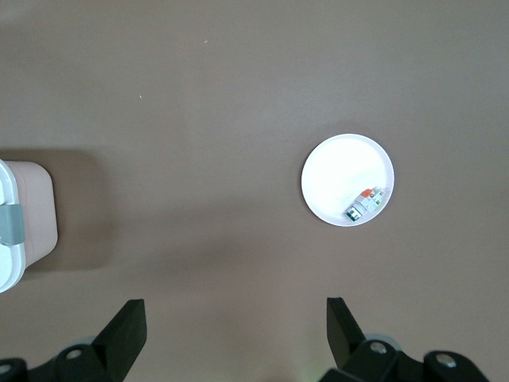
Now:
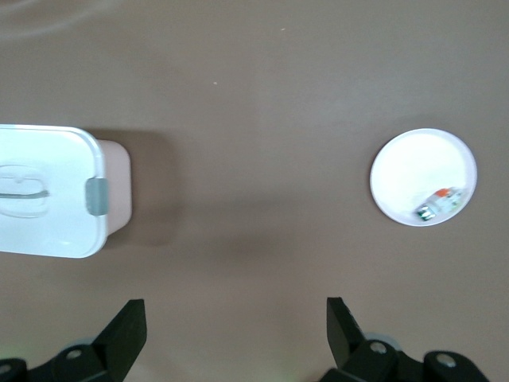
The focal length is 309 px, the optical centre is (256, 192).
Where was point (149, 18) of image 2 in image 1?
[63, 29]
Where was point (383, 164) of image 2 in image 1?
[312, 169]
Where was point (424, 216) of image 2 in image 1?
[353, 216]
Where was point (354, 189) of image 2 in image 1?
[287, 195]
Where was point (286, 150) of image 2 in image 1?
[218, 161]
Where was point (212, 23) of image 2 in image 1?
[133, 35]
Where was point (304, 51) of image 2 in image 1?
[228, 63]
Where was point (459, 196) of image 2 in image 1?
[380, 195]
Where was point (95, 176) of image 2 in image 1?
[6, 202]
